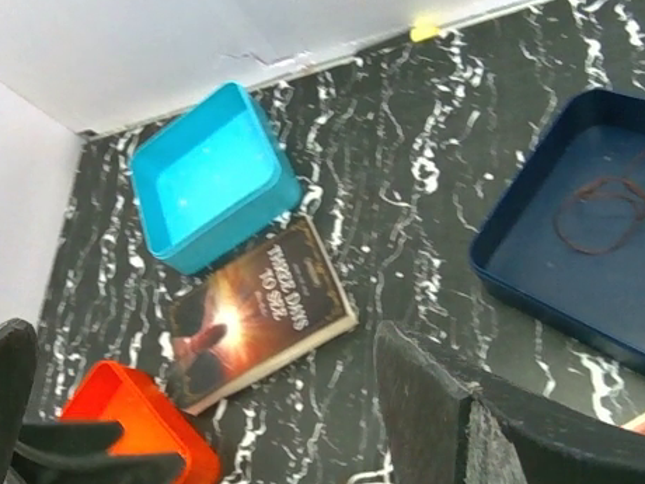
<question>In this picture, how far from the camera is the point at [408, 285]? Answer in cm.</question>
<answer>That's 60.2 cm.</answer>
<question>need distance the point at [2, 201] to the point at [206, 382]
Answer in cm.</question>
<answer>Approximately 45.7 cm.</answer>
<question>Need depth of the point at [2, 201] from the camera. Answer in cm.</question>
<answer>It's roughly 84.3 cm from the lens.</answer>
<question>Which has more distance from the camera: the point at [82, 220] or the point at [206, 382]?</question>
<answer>The point at [82, 220], it's more distant.</answer>
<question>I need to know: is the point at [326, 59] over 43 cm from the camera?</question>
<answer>Yes</answer>
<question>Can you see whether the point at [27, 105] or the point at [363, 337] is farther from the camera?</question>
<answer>The point at [27, 105], I'd say.</answer>
